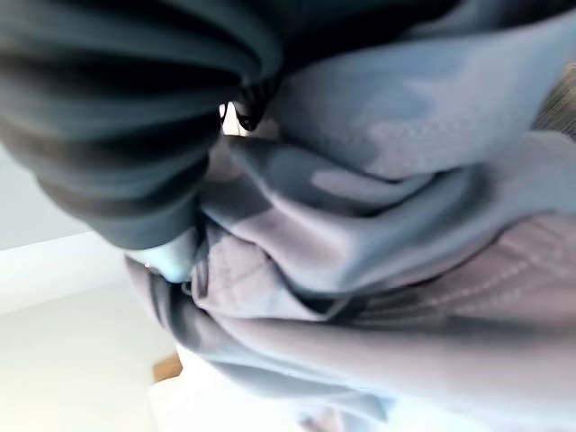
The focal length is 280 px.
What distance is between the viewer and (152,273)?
0.298ft

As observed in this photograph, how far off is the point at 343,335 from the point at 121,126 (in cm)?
7.9

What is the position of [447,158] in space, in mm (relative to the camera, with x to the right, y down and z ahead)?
(42, -17, 69)

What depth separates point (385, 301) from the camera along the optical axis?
90 millimetres

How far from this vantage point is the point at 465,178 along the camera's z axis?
78mm

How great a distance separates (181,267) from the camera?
0.296 feet

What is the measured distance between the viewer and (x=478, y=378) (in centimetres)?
8.1

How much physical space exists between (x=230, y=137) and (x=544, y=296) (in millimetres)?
97

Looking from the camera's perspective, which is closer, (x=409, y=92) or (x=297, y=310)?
(x=409, y=92)

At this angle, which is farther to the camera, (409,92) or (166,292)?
(166,292)

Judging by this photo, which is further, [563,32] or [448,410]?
[448,410]

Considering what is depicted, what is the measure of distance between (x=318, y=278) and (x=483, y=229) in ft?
0.171

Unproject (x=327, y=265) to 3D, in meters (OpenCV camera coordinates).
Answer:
(0.014, 0.009, 0.075)

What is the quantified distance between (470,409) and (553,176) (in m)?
0.075

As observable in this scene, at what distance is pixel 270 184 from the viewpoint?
71 mm

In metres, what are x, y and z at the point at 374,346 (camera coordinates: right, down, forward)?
(0.030, 0.035, 0.085)

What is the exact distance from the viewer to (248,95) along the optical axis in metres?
0.078

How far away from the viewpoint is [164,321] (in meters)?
0.094

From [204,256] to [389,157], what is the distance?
0.060 meters

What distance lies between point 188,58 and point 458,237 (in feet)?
0.267

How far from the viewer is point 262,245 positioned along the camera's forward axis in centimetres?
7.7
